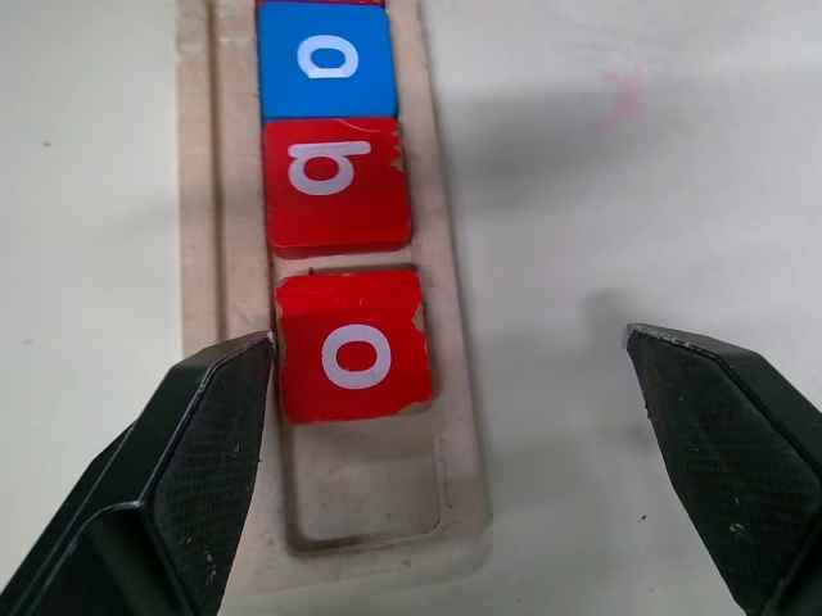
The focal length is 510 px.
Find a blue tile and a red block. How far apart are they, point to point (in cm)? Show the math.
Blue tile: at (326, 64), depth: about 12.6 cm
Red block: at (352, 334), depth: about 11.1 cm
Gap across the image: about 6.7 cm
Depth gap = 12.6 - 11.1 = 1.5 cm
Distance = sqrt(gap across the image^2 + depth gap^2) = sqrt(6.7^2 + 1.5^2) = 6.9 cm
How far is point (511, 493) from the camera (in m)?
0.117
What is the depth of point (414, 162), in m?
0.128
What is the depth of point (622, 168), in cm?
14.1
